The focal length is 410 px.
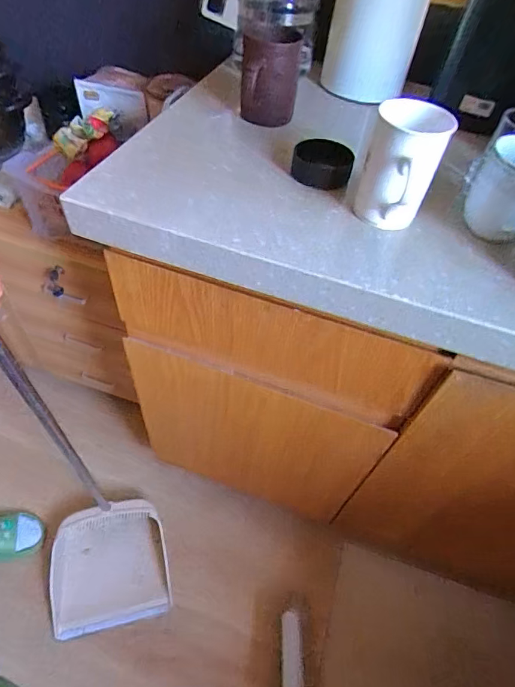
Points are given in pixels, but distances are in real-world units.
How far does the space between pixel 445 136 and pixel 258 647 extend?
37.96 inches

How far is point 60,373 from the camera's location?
112.2 cm

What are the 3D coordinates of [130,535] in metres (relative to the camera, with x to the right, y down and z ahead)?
(-0.294, 0.443, 0.950)

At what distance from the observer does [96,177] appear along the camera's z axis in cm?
47.3

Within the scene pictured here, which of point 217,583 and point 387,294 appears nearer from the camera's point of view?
point 387,294

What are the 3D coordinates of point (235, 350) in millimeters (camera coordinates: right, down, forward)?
(-32, 11, 593)

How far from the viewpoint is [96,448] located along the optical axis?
1100 millimetres

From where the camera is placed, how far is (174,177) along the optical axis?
0.491m

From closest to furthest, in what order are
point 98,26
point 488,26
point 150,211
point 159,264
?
point 150,211 → point 159,264 → point 488,26 → point 98,26

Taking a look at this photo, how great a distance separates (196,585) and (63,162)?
956 mm

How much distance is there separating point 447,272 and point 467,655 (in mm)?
923

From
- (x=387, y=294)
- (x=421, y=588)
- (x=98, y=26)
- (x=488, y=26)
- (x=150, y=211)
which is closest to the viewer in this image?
(x=387, y=294)

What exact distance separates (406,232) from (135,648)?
954mm

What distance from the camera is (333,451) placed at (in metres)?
0.687

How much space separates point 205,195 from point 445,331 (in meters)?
0.303

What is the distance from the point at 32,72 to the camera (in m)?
0.928

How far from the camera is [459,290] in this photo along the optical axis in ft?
1.338

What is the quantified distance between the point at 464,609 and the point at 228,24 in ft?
4.115

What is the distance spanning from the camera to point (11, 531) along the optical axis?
3.042ft

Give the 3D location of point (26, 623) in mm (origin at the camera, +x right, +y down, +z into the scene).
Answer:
(-479, 581, 851)

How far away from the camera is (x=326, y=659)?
90.2 cm

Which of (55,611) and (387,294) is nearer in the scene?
(387,294)

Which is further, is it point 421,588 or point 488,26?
point 421,588
